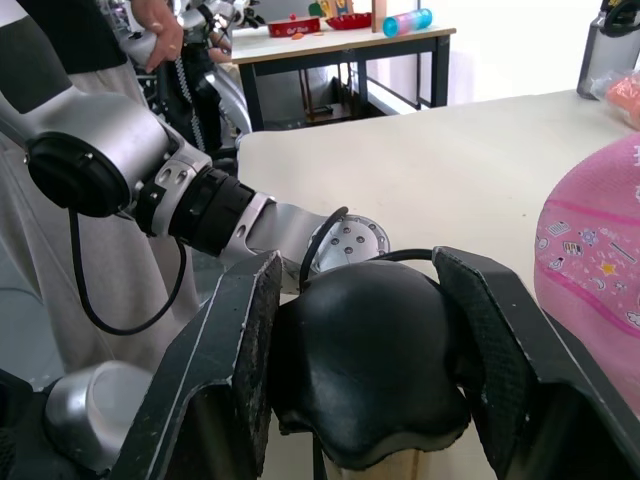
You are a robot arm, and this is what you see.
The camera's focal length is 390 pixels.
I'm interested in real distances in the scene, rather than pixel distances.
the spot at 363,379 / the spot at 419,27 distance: 156.5 cm
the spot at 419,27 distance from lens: 138.2 cm
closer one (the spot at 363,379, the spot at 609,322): The spot at 363,379
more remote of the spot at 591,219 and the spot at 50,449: The spot at 50,449
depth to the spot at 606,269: 22.4 cm
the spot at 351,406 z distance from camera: 6.6 cm
